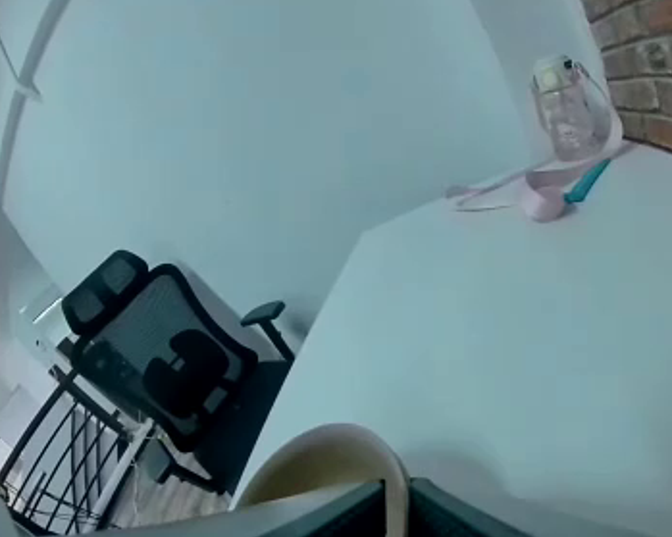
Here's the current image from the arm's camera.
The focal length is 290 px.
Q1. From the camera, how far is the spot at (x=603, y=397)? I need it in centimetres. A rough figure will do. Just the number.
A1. 11

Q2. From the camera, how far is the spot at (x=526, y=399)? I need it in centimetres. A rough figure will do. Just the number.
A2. 14

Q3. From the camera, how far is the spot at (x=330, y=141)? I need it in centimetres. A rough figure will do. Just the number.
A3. 78

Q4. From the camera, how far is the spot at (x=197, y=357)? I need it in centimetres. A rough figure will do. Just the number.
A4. 109

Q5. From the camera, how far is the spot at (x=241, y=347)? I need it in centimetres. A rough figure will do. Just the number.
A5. 120

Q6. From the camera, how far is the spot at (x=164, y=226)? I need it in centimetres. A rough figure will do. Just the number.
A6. 111

